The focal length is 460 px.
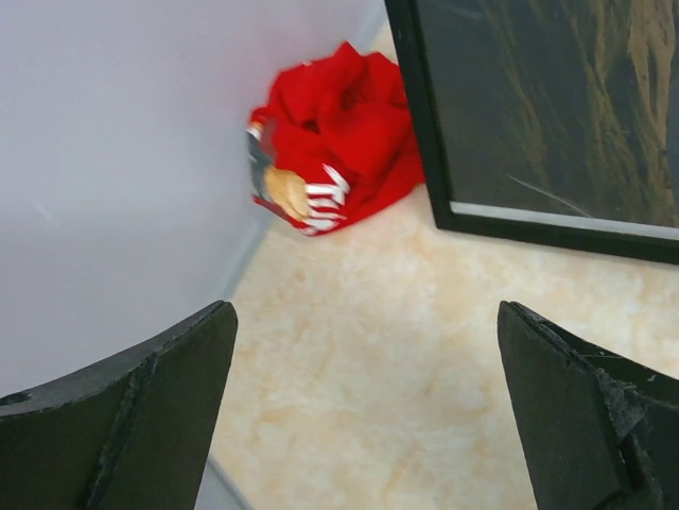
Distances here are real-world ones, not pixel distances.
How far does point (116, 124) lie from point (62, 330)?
243 millimetres

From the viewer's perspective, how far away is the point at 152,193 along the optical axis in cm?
53.9

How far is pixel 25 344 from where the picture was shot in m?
0.512

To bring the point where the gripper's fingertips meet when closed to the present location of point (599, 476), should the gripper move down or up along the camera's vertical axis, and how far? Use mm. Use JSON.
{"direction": "down", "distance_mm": 22}

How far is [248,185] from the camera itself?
2.053 ft

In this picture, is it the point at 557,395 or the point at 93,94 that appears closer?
the point at 557,395

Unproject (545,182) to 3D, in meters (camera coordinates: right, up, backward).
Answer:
(0.179, 0.063, -0.387)

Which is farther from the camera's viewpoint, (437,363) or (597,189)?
(437,363)

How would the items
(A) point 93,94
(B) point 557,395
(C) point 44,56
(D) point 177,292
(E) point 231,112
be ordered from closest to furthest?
(B) point 557,395
(C) point 44,56
(A) point 93,94
(E) point 231,112
(D) point 177,292

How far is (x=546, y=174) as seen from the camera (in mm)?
382

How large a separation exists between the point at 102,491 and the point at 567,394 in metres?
0.090

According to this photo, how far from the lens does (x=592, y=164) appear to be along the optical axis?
35.3 cm

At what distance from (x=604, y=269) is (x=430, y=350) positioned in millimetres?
183

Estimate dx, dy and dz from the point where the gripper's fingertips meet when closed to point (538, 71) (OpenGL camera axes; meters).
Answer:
(0.137, 0.153, -0.177)

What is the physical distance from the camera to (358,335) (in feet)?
1.719

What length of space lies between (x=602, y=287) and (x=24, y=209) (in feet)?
1.794

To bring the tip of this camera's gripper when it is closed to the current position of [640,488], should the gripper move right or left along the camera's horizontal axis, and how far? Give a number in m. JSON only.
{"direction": "right", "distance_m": 0.039}

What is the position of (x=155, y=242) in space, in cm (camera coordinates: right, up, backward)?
(-22.3, 1.5, -56.9)

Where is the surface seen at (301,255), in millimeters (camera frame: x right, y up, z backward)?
(-48, -1, -598)

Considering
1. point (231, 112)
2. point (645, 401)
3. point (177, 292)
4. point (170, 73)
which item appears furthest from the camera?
point (177, 292)

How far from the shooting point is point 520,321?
124 millimetres

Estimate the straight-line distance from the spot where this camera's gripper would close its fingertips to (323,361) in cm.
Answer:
40.7

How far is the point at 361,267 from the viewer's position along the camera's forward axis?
0.544m

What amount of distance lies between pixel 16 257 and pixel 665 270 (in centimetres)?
60.7

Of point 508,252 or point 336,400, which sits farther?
point 336,400

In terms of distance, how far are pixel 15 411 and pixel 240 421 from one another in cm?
56.1

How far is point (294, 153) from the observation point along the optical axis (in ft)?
1.710
